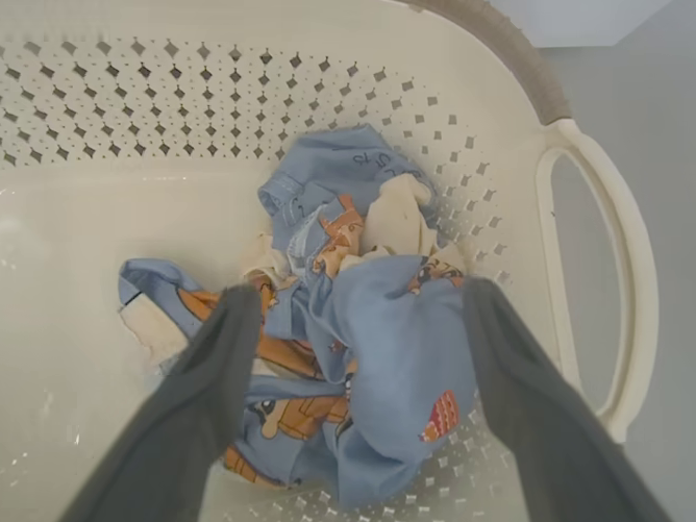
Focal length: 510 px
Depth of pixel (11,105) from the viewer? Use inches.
8 inches.
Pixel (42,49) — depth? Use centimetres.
18 centimetres.
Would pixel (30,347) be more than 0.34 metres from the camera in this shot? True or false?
False.
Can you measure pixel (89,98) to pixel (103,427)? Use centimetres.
16 centimetres.
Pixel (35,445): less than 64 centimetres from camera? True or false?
True.
